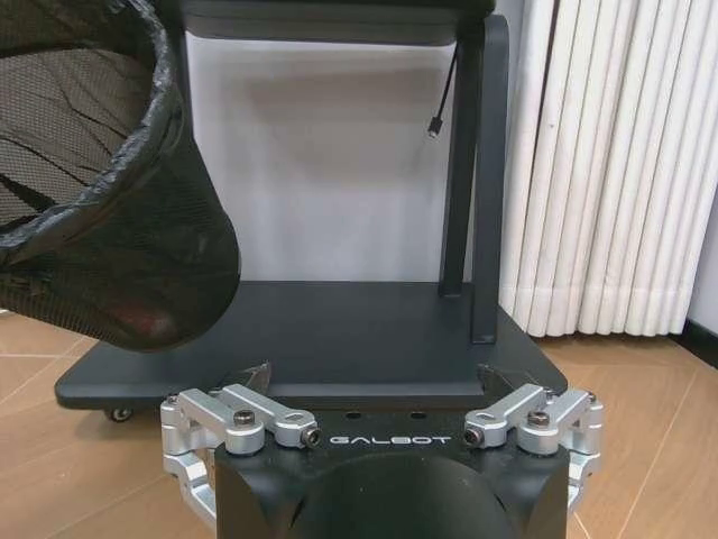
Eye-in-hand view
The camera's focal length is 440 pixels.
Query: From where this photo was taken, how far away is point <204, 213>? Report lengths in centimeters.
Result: 36.9
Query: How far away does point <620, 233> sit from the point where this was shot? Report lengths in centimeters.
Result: 81.7
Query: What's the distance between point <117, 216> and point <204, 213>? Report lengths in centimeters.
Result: 10.1
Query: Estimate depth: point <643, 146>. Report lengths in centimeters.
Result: 77.1
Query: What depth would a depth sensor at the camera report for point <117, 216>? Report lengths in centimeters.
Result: 27.1
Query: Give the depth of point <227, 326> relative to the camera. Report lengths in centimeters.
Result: 74.1
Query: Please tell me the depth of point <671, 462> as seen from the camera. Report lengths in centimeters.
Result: 58.2
